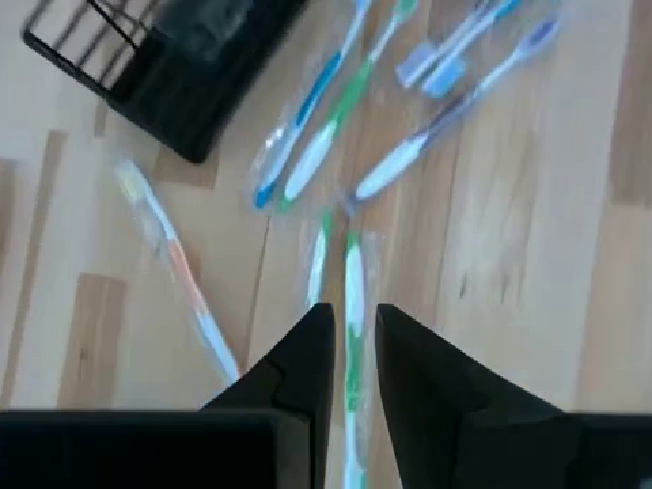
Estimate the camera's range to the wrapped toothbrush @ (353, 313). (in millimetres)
Maybe 297 mm.
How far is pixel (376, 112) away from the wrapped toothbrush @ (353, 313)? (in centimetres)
It comes to 13.9 cm.
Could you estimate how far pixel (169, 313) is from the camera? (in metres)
0.309 m, roughly.
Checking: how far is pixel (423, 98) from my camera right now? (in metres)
It's about 0.303 m away.
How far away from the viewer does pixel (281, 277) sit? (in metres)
About 0.306 m from the camera.
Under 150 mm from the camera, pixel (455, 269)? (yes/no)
no
